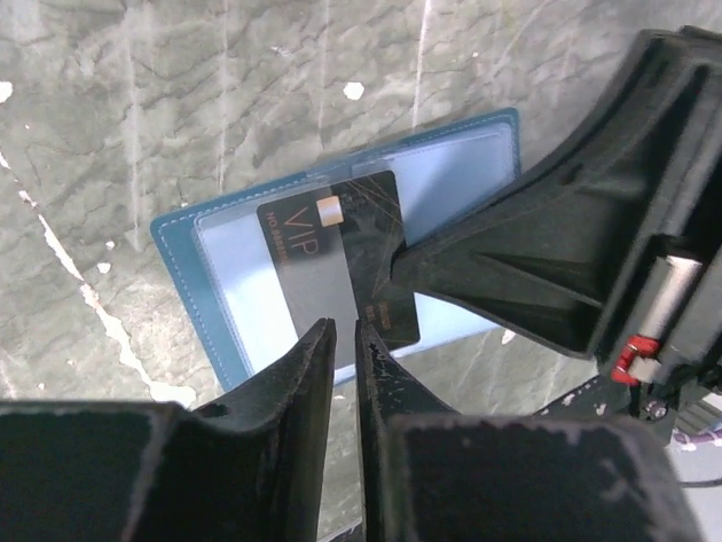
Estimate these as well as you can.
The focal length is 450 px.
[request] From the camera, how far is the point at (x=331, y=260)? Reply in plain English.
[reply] Relative to the camera, the point at (x=331, y=260) sits at a depth of 0.179m.
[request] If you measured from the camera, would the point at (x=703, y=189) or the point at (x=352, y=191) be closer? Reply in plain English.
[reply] When the point at (x=703, y=189) and the point at (x=352, y=191) are compared by distance to the camera, the closer is the point at (x=703, y=189).
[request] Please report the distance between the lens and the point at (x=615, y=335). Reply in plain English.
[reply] Along the camera's viewing axis, the point at (x=615, y=335) is 0.147m out.
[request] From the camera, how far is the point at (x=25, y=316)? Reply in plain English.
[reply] The photo places the point at (x=25, y=316) at a depth of 0.155m.
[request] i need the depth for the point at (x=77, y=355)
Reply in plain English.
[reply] From where the picture was taken, the point at (x=77, y=355) is about 0.166m away.
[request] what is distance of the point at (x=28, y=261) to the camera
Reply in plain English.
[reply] In this image, the depth of the point at (x=28, y=261) is roughly 0.149m.
